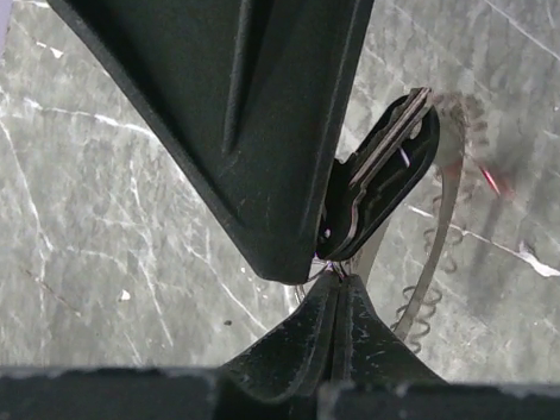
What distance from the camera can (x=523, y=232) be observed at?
0.990ft

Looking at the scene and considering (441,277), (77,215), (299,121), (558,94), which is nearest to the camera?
(299,121)

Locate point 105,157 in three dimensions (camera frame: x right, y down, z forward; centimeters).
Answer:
(-16.0, -4.9, 51.4)

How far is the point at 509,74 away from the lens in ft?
1.012

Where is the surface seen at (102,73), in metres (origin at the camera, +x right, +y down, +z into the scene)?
(-0.163, -0.128, 0.516)

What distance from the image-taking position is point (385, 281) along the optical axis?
1.160ft

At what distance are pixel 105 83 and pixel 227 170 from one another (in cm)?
43.5

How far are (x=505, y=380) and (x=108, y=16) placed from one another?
30.2 cm

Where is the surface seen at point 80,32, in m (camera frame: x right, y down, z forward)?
(-0.039, -0.035, 0.110)

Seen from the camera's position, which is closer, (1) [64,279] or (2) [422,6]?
(2) [422,6]

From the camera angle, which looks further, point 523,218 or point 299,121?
point 523,218

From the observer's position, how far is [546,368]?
29.3 centimetres

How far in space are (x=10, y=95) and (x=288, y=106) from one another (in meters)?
0.565

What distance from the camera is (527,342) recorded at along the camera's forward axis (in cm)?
29.9

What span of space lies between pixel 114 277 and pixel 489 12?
1.282ft

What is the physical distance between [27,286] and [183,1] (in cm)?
53.6

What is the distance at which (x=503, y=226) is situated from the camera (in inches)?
12.17

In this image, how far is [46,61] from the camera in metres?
0.563

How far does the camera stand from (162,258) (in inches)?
18.57

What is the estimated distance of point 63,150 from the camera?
1.793 ft

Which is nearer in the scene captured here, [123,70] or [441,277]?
[123,70]

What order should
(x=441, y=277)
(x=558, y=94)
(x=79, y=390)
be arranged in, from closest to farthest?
(x=79, y=390) → (x=558, y=94) → (x=441, y=277)

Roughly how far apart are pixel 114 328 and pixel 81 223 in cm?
10.8
